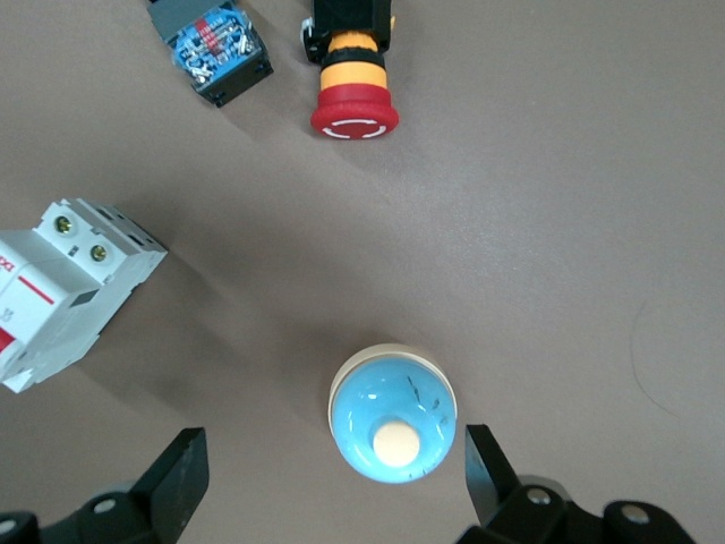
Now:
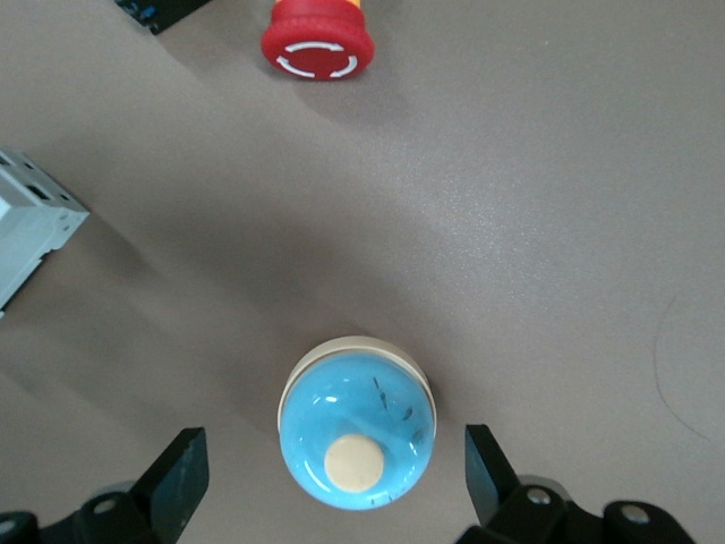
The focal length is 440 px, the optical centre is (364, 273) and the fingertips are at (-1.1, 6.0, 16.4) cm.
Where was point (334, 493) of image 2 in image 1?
[380, 469]
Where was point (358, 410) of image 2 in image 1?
[396, 402]
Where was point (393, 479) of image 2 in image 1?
[426, 456]
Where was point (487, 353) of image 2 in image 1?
[495, 352]
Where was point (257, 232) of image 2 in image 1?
[304, 263]
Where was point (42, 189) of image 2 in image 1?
[137, 237]
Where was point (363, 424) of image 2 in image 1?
[401, 413]
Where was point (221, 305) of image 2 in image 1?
[275, 322]
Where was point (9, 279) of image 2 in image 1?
[108, 309]
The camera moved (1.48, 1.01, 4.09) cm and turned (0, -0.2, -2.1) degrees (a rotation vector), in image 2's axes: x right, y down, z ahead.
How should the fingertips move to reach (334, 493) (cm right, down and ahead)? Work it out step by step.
In image 1: (380, 469)
Lens distortion: small
With the camera's turn undone = (380, 469) rotated by (0, 0.2, 2.1) degrees = (374, 470)
Shift in x = 374 - 334 = 40 px
Pixels from centre = 374 - 364 = 10 px
Depth = (focal length * move right - pixels from centre * move ahead) / shift = (440 * 1.48 - 10 * 4.09) / 40 = (651.2 - 40.9) / 40 = 610.3 / 40 = 15.3 cm
Right of the camera = (x - centre x) * depth / focal length = (334 - 364) * 15.3 / 440 = -1.0 cm
Down from the camera = (y - centre y) * depth / focal length = (493 - 273) * 15.3 / 440 = 7.7 cm
Offset = (right, down, depth) - fingertips = (-1.0, 7.7, 15.3) - (-1.1, 6.0, 16.4) = (0.1, 1.7, -1.1) cm
Between the fingers? maybe
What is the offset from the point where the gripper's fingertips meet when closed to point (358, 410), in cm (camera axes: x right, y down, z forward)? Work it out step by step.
In image 1: (396, 402)
Lens distortion: small
With the camera's turn undone = (396, 402) rotated by (0, 0.2, 2.1) degrees = (393, 403)
Shift in x = 393 - 358 = 35 px
Pixels from centre = 393 - 364 = 29 px
Depth = (focal length * move right - pixels from centre * move ahead) / shift = (440 * 1.48 - 29 * 4.09) / 35 = (651.2 - 118.61) / 35 = 532.59 / 35 = 15.2 cm
Right of the camera = (x - centre x) * depth / focal length = (358 - 364) * 15.2 / 440 = -0.2 cm
Down from the camera = (y - centre y) * depth / focal length = (410 - 273) * 15.2 / 440 = 4.7 cm
Offset = (right, down, depth) - fingertips = (-0.2, 4.7, 15.2) - (-1.1, 6.0, 16.4) = (0.9, -1.3, -1.2) cm
Between the fingers? maybe
